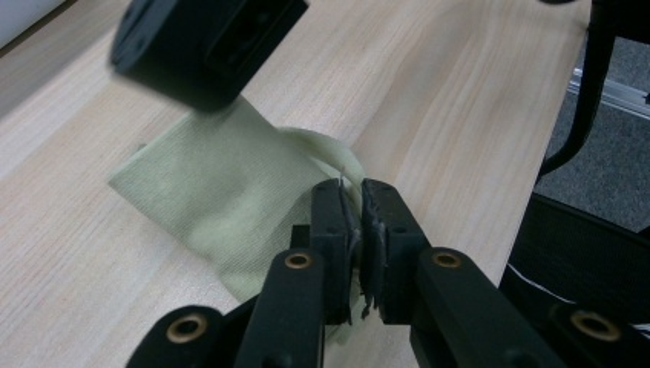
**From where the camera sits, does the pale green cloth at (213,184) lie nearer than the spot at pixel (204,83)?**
No.

